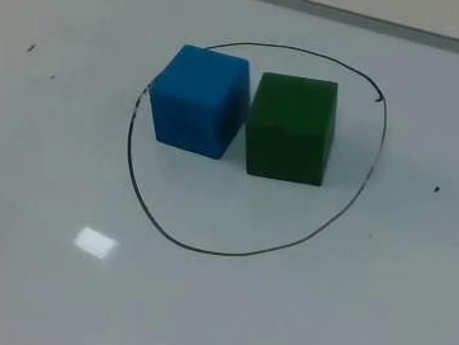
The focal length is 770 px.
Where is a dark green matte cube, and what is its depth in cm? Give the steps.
Position in the image: (293, 114)
Endpoints: (282, 180), (297, 78)
Size in the image = sqrt((297 - 282)**2 + (180 - 78)**2) = 103 px
Physical size ~ 6.6 cm
Depth = focal length * physical size / size in the image = 770 * 6.6 / 103 = 49.3 cm
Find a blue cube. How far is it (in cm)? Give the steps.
Position in the image: (199, 93)
Endpoints: (185, 148), (213, 51)
Size in the image = sqrt((213 - 185)**2 + (148 - 51)**2) = 101 px
Physical size ~ 6.8 cm
Depth = focal length * physical size / size in the image = 770 * 6.8 / 101 = 51.8 cm
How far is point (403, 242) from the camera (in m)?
0.47
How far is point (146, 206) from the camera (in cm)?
50.0
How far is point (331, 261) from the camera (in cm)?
46.3
